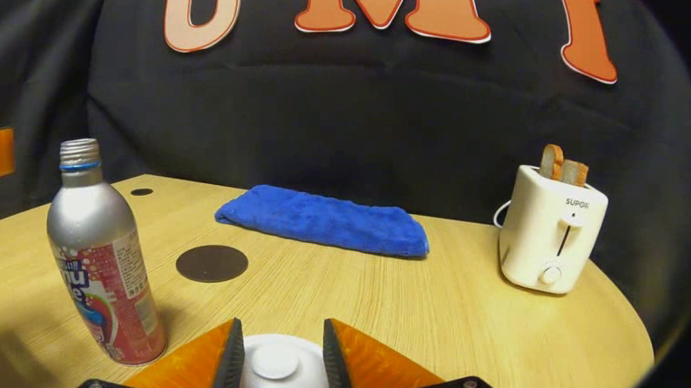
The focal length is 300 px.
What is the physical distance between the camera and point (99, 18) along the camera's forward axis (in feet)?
1.71

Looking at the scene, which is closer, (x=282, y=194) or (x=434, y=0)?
(x=434, y=0)

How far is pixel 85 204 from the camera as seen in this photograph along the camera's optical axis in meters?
0.11

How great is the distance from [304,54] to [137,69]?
1.637 feet

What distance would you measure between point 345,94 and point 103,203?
0.45 m

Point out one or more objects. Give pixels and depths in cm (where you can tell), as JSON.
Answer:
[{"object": "blue cloth", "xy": [322, 221], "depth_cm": 46.3}, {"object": "toaster", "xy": [550, 232]}, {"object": "coaster", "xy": [212, 263], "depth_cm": 32.2}, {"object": "desk", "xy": [422, 318], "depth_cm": 27.2}]

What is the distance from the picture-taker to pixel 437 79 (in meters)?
0.45

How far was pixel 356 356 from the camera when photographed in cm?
10.7

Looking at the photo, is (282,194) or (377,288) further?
(282,194)

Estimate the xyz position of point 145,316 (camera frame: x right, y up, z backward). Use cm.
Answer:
(-13.4, -10.0, -15.1)

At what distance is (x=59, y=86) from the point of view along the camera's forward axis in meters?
0.47

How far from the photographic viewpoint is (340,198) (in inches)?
22.79

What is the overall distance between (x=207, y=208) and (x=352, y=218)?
0.881 feet

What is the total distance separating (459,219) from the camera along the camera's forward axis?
1.794 ft

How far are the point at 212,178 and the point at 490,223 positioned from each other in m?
0.62

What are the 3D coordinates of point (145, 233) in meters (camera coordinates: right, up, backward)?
(-0.299, -0.069, -0.360)

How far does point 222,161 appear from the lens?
603 millimetres

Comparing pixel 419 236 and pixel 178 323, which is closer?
pixel 178 323
